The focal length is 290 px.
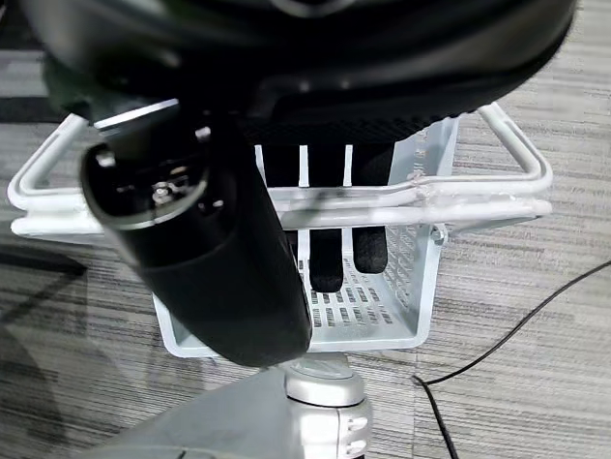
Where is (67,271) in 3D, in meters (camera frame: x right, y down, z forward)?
(-0.605, 0.107, 0.734)

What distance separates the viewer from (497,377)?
563mm

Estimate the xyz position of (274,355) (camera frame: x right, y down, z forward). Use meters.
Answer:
(-0.011, 0.043, 0.097)

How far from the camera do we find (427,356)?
23.08 inches

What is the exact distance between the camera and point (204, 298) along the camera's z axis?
70 mm

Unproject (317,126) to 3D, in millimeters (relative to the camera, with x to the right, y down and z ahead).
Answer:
(3, -26, 73)

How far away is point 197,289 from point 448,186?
0.369 feet

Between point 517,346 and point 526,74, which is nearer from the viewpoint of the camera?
point 526,74

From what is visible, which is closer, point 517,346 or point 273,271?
point 273,271

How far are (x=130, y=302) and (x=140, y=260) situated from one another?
0.77 m

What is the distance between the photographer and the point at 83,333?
0.69m

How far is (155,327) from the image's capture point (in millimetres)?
674

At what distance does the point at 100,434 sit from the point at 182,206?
2.771ft

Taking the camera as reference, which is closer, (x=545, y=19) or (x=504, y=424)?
(x=545, y=19)

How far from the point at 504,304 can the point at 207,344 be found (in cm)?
67.7

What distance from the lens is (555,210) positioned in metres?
0.62

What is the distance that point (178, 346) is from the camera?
312 mm

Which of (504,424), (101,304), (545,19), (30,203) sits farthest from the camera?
(101,304)

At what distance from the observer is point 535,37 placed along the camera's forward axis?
0.183ft

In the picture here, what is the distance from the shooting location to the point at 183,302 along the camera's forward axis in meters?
0.07

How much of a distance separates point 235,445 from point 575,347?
707mm

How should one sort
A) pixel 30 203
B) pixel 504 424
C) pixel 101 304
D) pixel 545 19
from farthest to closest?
pixel 101 304 > pixel 504 424 > pixel 30 203 > pixel 545 19

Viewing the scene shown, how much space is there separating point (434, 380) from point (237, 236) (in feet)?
2.13
